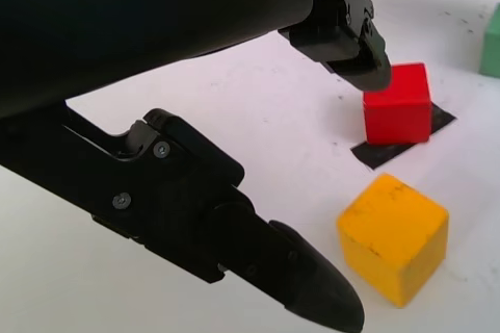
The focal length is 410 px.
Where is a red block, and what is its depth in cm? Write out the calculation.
Location: (398, 111)
Edges: (396, 65), (399, 142)
Apparent size = √((399 - 396)² + (142 - 65)²) = 77 px
Real size ≈ 6.0 cm
Distance from the camera = focal length · real size / apparent size = 410 · 6.0 / 77 = 31.9 cm
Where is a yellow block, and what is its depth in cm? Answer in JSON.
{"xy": [394, 229], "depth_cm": 22.0}
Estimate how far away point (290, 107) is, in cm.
37.7
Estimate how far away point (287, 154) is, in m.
0.34
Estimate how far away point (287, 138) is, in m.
0.35
